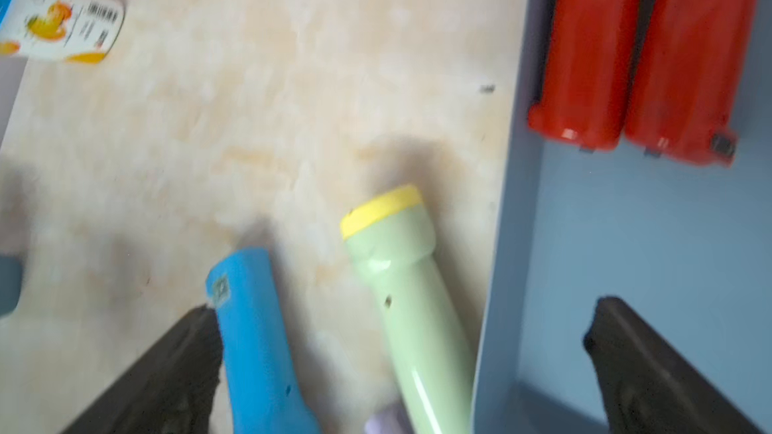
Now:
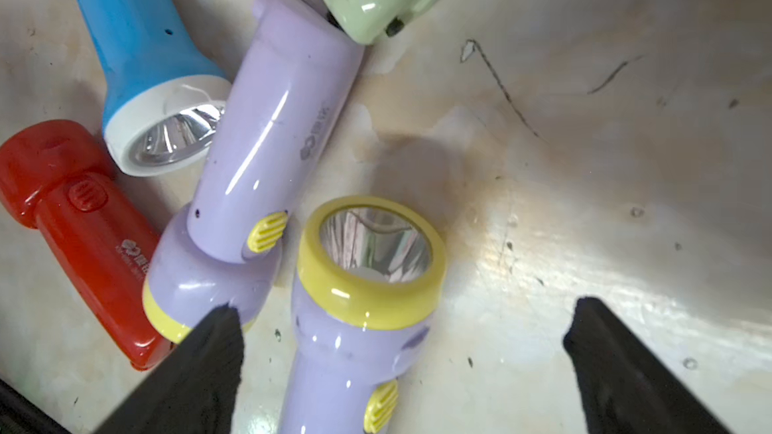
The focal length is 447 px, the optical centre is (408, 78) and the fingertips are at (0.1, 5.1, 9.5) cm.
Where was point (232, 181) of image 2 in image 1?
out of view
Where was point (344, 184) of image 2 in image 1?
out of view
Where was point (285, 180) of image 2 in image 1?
out of view
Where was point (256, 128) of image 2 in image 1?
out of view
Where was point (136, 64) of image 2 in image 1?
[267, 431]
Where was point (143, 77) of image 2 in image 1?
out of view
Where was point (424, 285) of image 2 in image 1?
out of view
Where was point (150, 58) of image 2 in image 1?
[277, 427]
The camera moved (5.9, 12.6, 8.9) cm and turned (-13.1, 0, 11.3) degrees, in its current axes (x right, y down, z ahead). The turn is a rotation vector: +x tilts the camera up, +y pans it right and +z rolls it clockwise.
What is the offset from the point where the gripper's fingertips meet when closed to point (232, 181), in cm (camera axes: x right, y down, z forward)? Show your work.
In image 1: out of view, so can't triangulate
Depth ≈ 15.2 cm
Right of the camera ≈ -6.0 cm
Down from the camera ≈ 3.3 cm
Offset = (right, down, depth) - fingertips = (-6.0, 3.3, 15.2) - (0.1, 5.1, 9.5) = (-6.1, -1.8, 5.7) cm
Between the fingers? no
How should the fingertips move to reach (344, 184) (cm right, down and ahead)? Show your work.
In image 1: out of view, so can't triangulate
Depth ≈ 17.3 cm
Right of the camera ≈ -2.5 cm
Down from the camera ≈ 3.8 cm
Offset = (right, down, depth) - fingertips = (-2.5, 3.8, 17.3) - (0.1, 5.1, 9.5) = (-2.6, -1.3, 7.8) cm
Between the fingers? no
